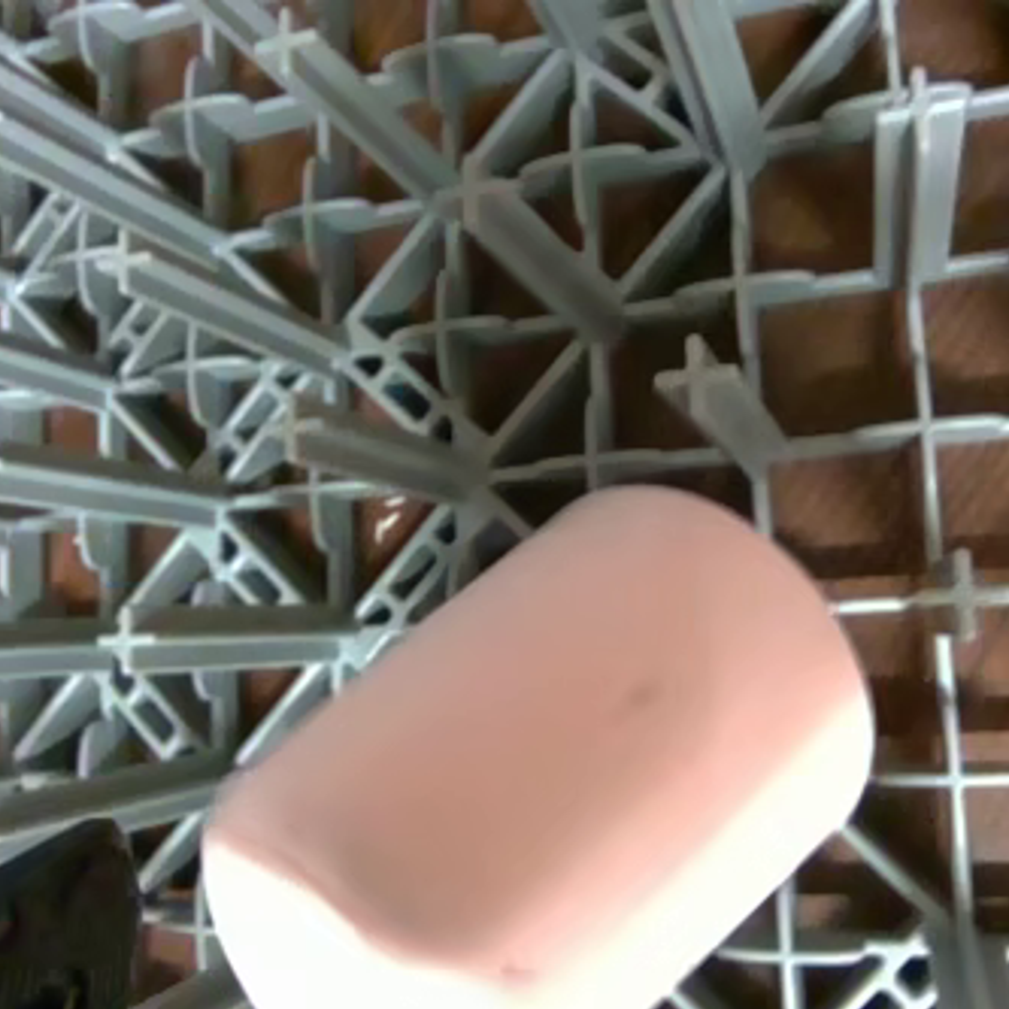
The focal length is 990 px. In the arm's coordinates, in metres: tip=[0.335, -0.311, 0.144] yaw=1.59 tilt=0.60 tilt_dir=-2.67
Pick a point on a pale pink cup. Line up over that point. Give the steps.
Pale pink cup: pixel (552, 798)
Going straight down, the gripper lands at: (669, 833)
Error right in the picture ≈ -0.014 m
Error up in the picture ≈ 0.005 m
Picture right, in the arm's axes = (cos(yaw), sin(yaw)) = (cos(1.59), sin(1.59)) = (-0.019, 1.000)
Picture up, in the arm's axes = (-sin(yaw), cos(yaw)) = (-1.000, -0.019)
Move = error right × picture right + error up × picture up = -0.014 × (-0.019, 1.000) + 0.005 × (-1.000, -0.019) = (-0.005, -0.014) m
New position = tip + move = (0.335, -0.311) + (-0.005, -0.014) = (0.330, -0.325) m
Length of the move = √((-0.005)² + (-0.014)²) = 0.015 m
Lined up to begin with (within 0.02 m)? 0.015 < 0.02, so yes
